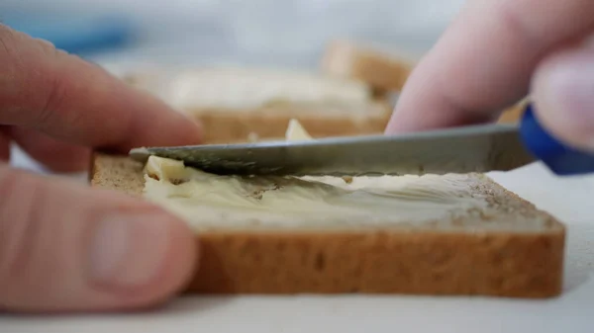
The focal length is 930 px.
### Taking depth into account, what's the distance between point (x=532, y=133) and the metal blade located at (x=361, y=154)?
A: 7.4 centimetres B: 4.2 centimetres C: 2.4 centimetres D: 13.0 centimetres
B

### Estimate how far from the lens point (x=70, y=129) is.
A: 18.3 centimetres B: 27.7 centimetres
B

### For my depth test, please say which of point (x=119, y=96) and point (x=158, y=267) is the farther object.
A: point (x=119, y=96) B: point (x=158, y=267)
A

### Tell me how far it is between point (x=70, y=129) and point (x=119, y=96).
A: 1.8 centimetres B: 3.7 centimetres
A

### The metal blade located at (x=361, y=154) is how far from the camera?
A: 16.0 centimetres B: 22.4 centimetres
B

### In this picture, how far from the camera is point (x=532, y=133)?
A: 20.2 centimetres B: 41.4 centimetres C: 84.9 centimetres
A

